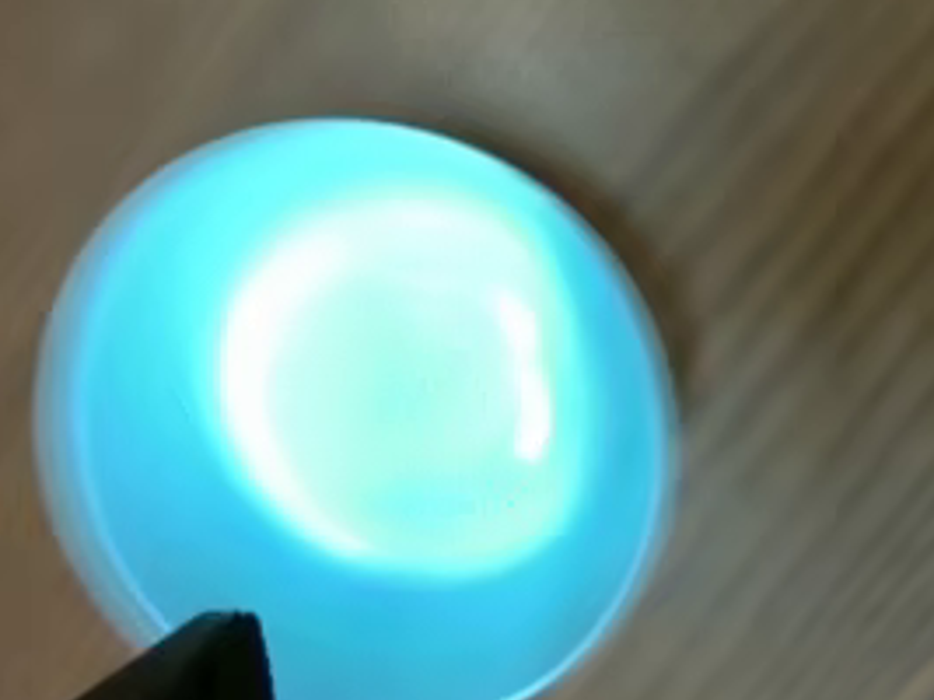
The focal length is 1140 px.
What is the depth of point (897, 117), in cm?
24.2
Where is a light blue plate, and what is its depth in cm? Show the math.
Position in the image: (358, 393)
Edge pixels: (79, 265), (638, 583)
Size in the image = sqrt((638 - 79)^2 + (583 - 265)^2) = 643 px
Actual size: about 14.6 cm
Depth = focal length * actual size / size in the image = 1140 * 14.6 / 643 = 25.9 cm
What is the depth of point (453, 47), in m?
0.249
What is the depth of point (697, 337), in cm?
25.1
